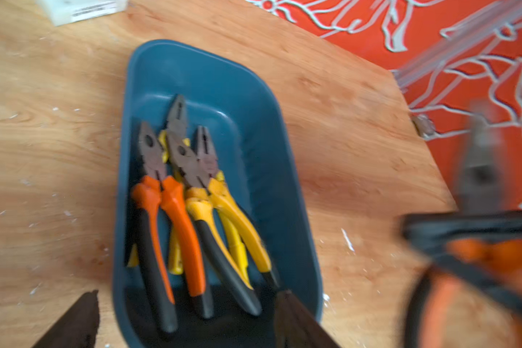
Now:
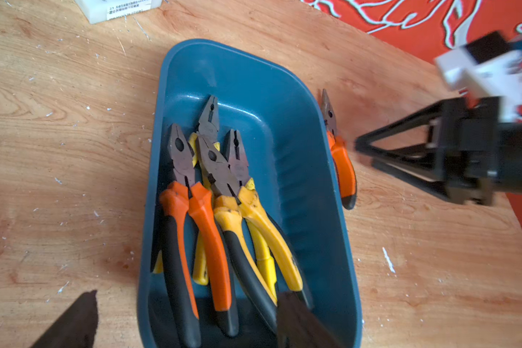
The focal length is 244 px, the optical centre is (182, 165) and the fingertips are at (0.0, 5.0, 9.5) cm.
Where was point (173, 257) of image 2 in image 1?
[147, 250]
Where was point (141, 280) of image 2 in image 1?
[115, 274]
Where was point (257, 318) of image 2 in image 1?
[231, 299]
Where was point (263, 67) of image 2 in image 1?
[227, 67]
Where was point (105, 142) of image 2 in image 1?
[74, 142]
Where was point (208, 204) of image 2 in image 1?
[180, 196]
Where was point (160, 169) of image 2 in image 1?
[131, 165]
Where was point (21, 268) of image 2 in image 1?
out of view
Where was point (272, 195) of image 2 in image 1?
[240, 185]
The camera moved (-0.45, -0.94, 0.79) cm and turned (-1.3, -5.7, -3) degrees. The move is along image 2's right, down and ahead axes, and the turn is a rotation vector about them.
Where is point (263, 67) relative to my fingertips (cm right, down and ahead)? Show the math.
In image 1: (227, 67)
Lens distortion: small
Without the rotation = (227, 67) rotated by (1.3, 5.7, 3) degrees = (259, 61)
Shift in y = 61 − 67 = -6 px, too small to triangulate
Estimated depth ≈ 24.2 cm
Right of the camera ≈ 8.0 cm
Down from the camera ≈ -9.1 cm
Offset = (right, down, depth) − fingertips = (8.0, -9.1, 24.2) − (0.0, 5.0, 9.5) = (8.0, -14.1, 14.7) cm
Between the fingers? no
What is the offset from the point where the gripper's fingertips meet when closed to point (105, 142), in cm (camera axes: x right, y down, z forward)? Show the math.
In image 1: (74, 142)
Lens distortion: small
Without the rotation = (74, 142) rotated by (1.3, 5.7, 3) degrees = (103, 133)
Shift in y = 133 − 142 = -9 px, too small to triangulate
Estimated depth ≈ 22.2 cm
Right of the camera = (x − centre x) × depth / focal length = (105 − 182) × 22.2 / 244 = -7.0 cm
Down from the camera = (y − centre y) × depth / focal length = (142 − 165) × 22.2 / 244 = -2.1 cm
Offset = (right, down, depth) − fingertips = (-7.0, -2.1, 22.2) − (0.0, 5.0, 9.5) = (-7.0, -7.1, 12.7) cm
Between the fingers? no
